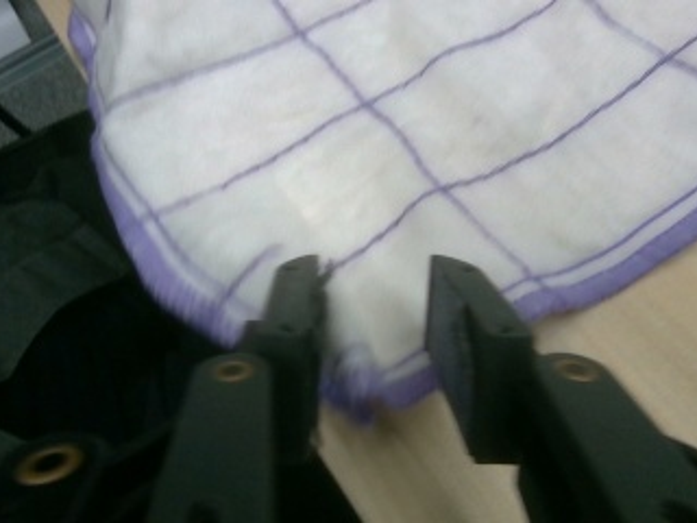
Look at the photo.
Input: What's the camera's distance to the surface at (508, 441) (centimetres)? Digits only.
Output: 7.4
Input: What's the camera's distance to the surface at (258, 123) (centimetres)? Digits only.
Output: 14.9
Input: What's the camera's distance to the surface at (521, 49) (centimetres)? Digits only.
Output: 16.6
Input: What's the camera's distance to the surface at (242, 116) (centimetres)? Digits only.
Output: 14.9
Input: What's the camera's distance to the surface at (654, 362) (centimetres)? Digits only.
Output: 12.0
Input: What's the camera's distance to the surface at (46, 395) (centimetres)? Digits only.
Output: 21.2
